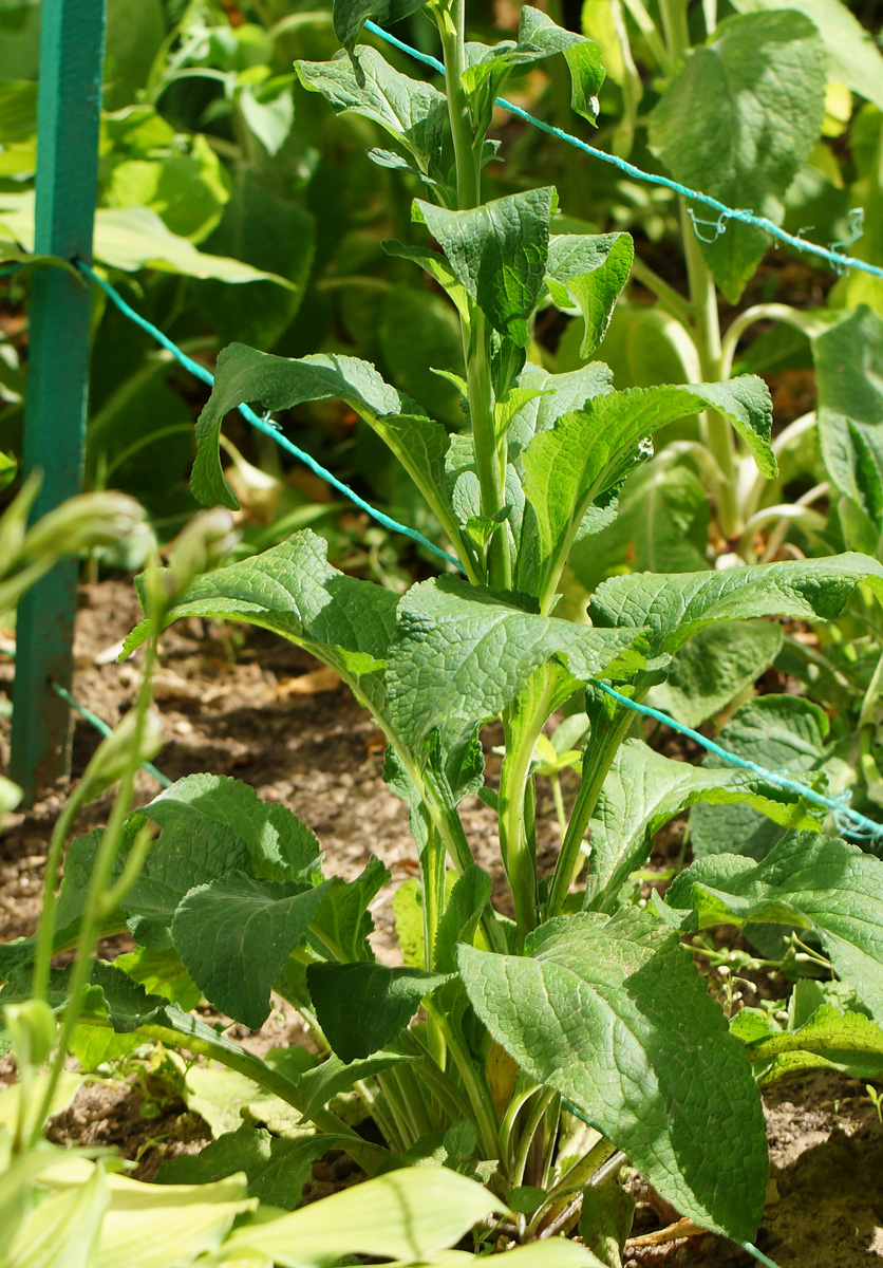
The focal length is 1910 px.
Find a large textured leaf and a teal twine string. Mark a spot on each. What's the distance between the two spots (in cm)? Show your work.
Large textured leaf: pixel (635, 1055), depth ≈ 92.0 cm
Teal twine string: pixel (264, 420), depth ≈ 114.0 cm
Offset across the image ≈ 38.5 cm
Depth offset = 114.0 - 92.0 = 22.0 cm
Straight-line distance = √(offset across the image² + depth offset²) = √(38.5² + 22.0²) = 44.3 cm
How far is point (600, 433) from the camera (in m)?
0.974
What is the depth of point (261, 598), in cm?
103.1
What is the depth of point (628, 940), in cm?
96.6
